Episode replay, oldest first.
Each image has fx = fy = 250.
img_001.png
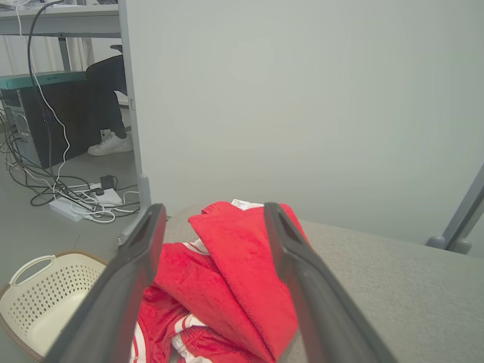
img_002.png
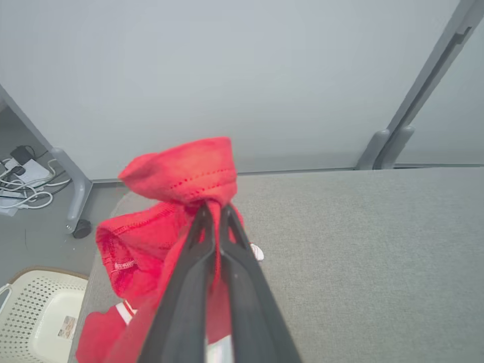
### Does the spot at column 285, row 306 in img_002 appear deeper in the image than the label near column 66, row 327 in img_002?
no

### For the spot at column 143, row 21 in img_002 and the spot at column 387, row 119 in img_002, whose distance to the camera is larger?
spot at column 387, row 119 in img_002

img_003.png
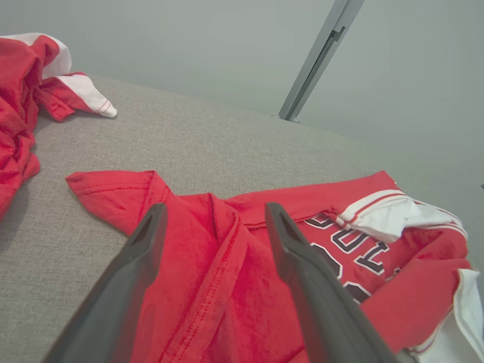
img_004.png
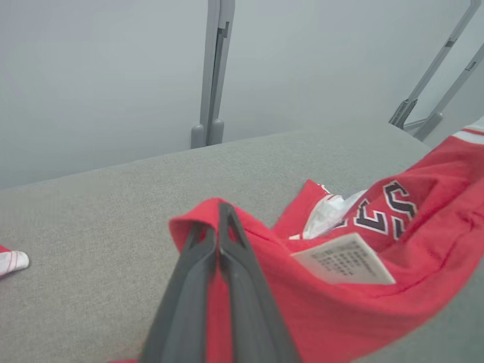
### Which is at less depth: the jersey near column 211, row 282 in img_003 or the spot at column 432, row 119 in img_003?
jersey near column 211, row 282 in img_003

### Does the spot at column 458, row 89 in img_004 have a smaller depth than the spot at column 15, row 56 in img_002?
no

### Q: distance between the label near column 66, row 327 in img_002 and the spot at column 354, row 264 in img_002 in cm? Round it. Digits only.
71

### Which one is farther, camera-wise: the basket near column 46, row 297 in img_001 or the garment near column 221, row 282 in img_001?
basket

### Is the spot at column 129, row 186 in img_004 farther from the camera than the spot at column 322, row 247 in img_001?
no

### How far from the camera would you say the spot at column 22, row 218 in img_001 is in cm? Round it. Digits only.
99

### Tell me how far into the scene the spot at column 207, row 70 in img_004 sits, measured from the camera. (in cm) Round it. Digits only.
63

